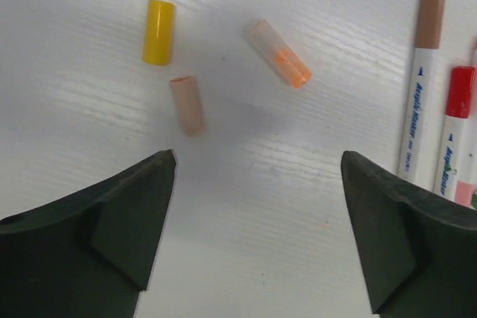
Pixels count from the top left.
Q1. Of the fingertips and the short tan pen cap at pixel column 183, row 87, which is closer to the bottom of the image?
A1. the fingertips

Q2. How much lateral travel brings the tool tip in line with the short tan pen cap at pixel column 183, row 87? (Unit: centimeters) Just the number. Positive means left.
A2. 3.9

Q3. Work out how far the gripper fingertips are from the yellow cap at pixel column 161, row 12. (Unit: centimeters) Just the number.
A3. 8.2

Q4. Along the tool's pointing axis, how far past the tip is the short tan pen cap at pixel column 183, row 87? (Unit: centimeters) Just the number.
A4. 3.8

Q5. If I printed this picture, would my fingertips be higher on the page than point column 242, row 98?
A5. no

